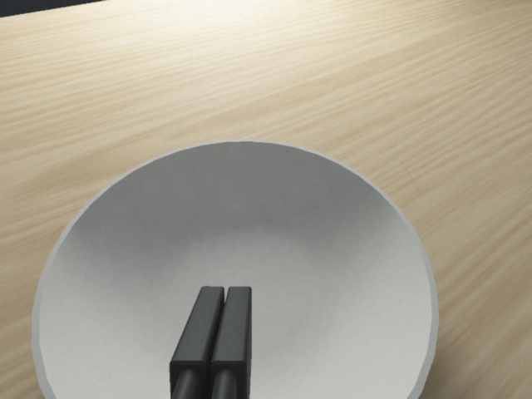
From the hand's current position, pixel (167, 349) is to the left.
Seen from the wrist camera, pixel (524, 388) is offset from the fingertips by 140 millimetres right.
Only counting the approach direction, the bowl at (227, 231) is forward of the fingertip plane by 122 millimetres.
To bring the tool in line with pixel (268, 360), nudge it right.
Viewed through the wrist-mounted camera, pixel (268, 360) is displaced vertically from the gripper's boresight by 54 millimetres down.
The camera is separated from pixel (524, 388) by 165 millimetres.
